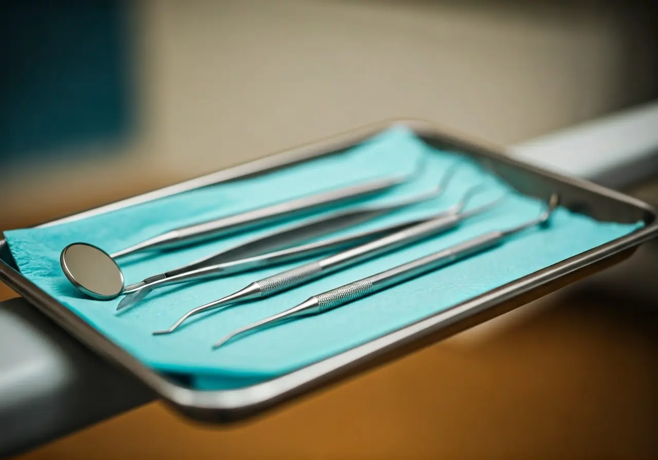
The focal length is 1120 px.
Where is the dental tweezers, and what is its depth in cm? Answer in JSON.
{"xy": [280, 241], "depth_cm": 41.6}
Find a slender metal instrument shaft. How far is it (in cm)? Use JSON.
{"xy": [392, 276], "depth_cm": 38.2}
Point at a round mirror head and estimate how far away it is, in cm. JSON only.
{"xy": [92, 271], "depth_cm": 37.5}
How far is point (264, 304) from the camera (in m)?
0.373
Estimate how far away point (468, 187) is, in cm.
48.3
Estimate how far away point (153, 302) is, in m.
0.374
